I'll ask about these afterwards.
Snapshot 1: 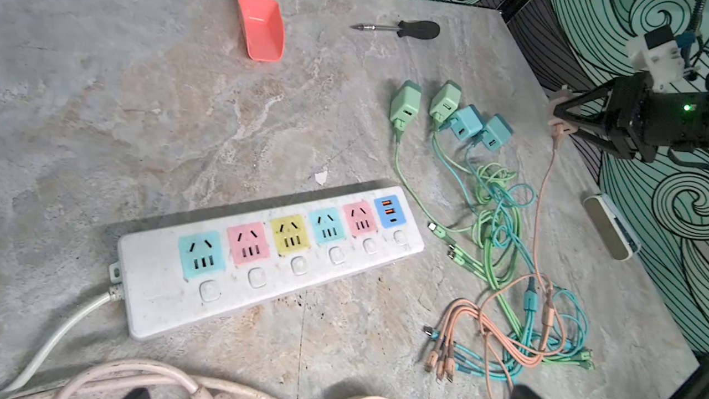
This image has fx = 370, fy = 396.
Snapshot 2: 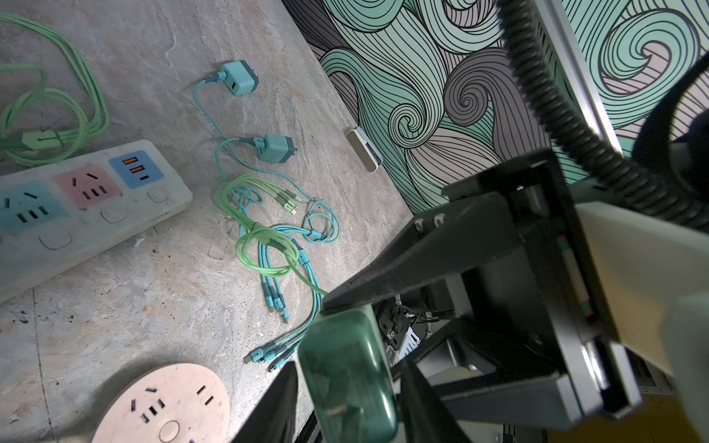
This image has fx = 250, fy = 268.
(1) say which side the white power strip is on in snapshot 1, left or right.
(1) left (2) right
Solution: 1
